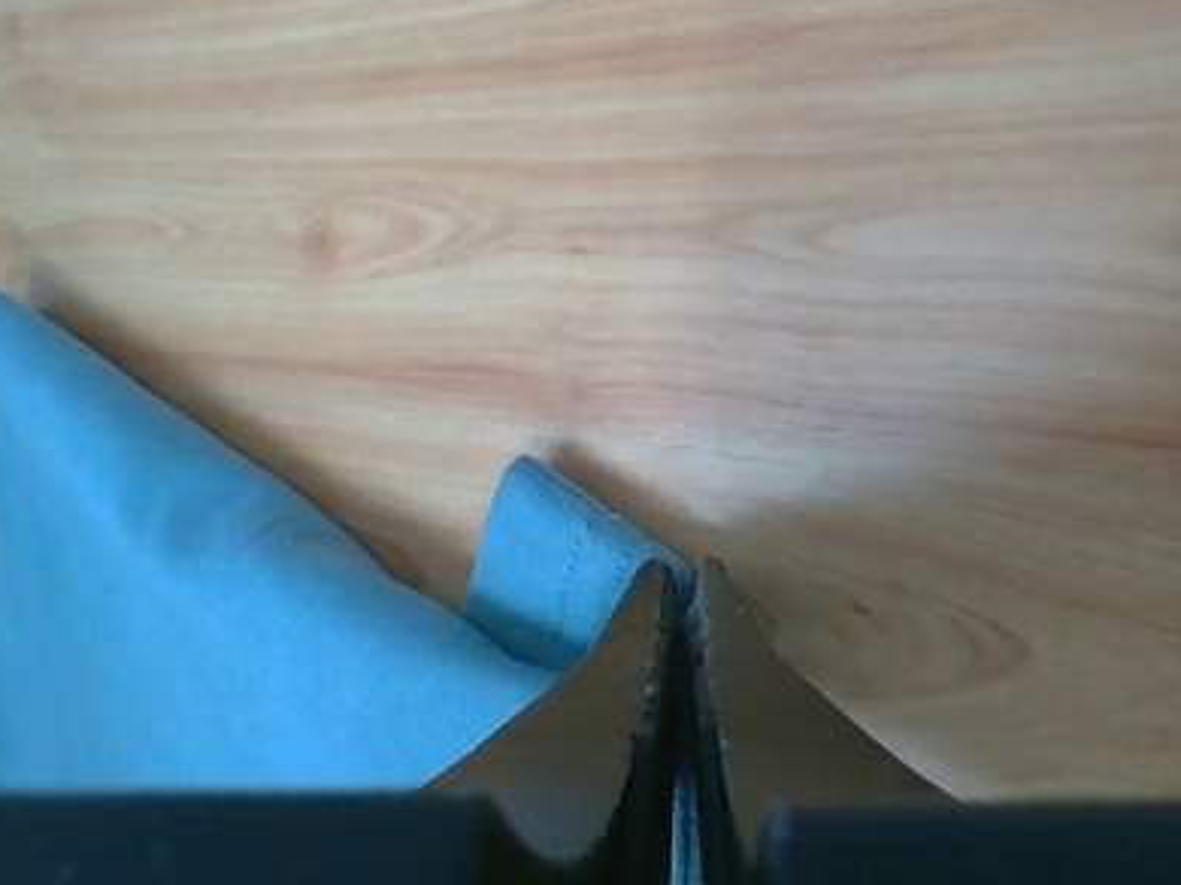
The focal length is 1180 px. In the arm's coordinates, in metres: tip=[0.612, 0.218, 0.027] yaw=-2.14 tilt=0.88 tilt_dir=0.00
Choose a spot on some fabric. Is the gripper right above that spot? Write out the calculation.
Fabric: at (174, 628)
Going straight down, the gripper lands at: (702, 596)
Error right in the picture ≈ -0.100 m
Error up in the picture ≈ -0.019 m
Picture right, in the arm's axes = (cos(yaw), sin(yaw)) = (cos(-2.14), sin(-2.14)) = (-0.539, -0.842)
Picture up, in the arm's axes = (-sin(yaw), cos(yaw)) = (0.842, -0.539)
Move = error right · picture right + error up · picture up = -0.100 · (-0.539, -0.842) + (-0.019) · (0.842, -0.539) = (0.038, 0.094) m
Goal = tip + move = (0.612, 0.218) + (0.038, 0.094) = (0.650, 0.312) m
Length of the move = √(0.038² + 0.094²) = 0.101 m
Lined up (within 0.02 m)? 0.101 ≥ 0.02, so no
